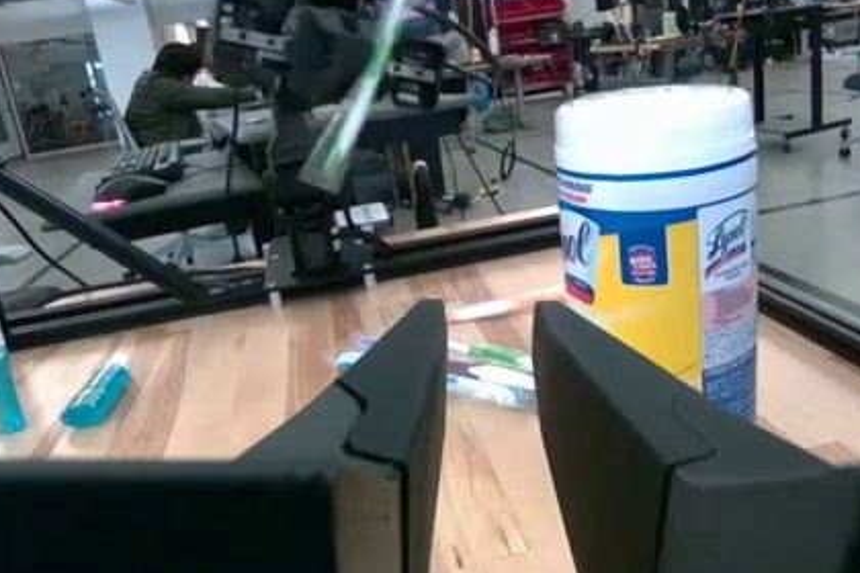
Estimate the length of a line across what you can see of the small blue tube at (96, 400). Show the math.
Physical size ≈ 7.0 cm
Edges: (74, 426), (128, 364)
Apparent size = √((128 - 74)² + (426 - 364)²) = 82 px
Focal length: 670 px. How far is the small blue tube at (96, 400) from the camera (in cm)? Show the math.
Depth = focal length × physical size / apparent size = 670 × 7.0 / 82 = 57.2 cm
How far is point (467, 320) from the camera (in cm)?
63.6
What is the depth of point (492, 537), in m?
0.356
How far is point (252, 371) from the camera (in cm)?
59.1
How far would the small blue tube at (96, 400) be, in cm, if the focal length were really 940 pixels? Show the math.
Depth = focal length × physical size / apparent size = 940 × 7.0 / 82 = 80.2 cm
